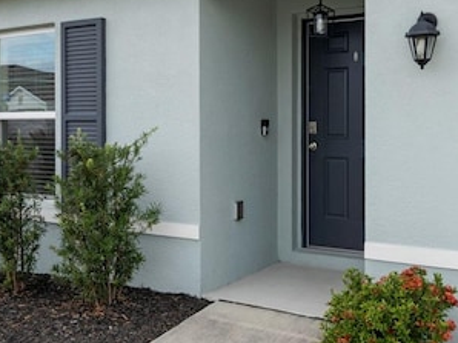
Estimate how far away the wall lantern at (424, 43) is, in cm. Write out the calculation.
Edges: (433, 13), (417, 65)
Actual span ≈ 34.7 cm
Apparent span = √((433 − 417)² + (65 − 13)²) = 54 px
Focal length ≈ 540 px
Distance from the camera = focal length × actual span / apparent span = 540 × 34.7 / 54 = 347.0 cm
